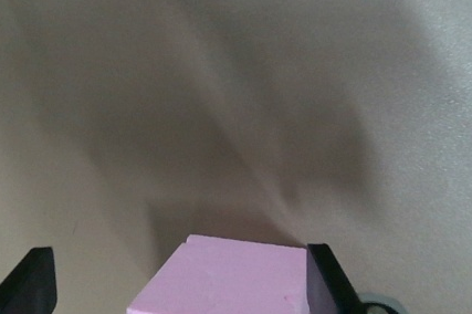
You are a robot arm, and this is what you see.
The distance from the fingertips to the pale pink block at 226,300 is 2.4 cm.
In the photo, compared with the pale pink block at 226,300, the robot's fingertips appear higher.
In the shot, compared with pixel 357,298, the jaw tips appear higher.
